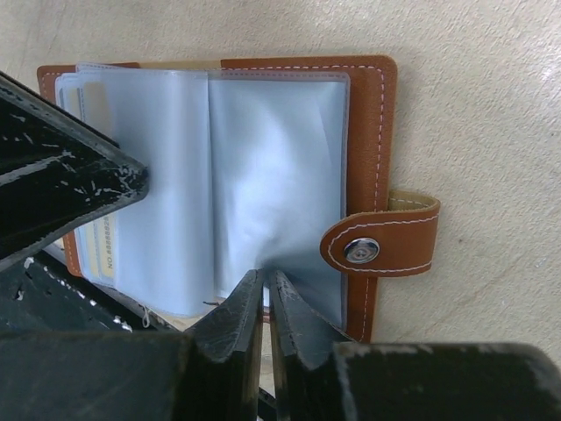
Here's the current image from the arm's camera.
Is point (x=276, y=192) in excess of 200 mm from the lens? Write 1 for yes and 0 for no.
0
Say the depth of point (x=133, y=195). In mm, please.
approx. 132 mm
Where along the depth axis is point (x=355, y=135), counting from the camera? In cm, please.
approx. 11.9 cm
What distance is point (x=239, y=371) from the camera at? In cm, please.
approx. 6.3 cm
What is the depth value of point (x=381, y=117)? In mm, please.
approx. 115 mm
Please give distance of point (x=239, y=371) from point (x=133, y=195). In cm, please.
approx. 8.9 cm
